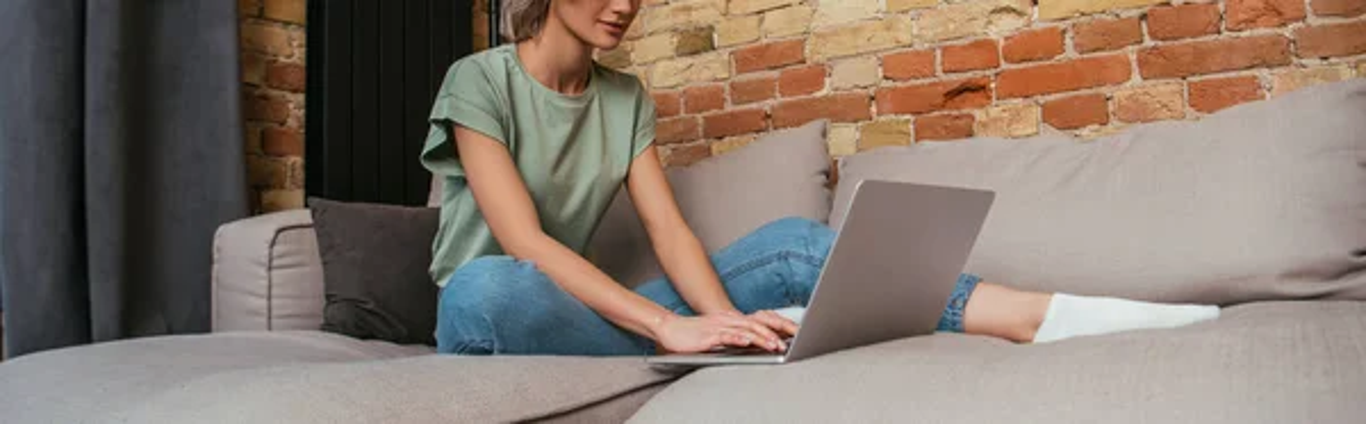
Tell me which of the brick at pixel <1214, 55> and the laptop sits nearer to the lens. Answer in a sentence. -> It's the laptop.
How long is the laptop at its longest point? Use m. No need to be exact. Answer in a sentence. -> It's 0.4 metres long.
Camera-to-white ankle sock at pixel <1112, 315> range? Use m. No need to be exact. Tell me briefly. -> Close to 2.3 metres.
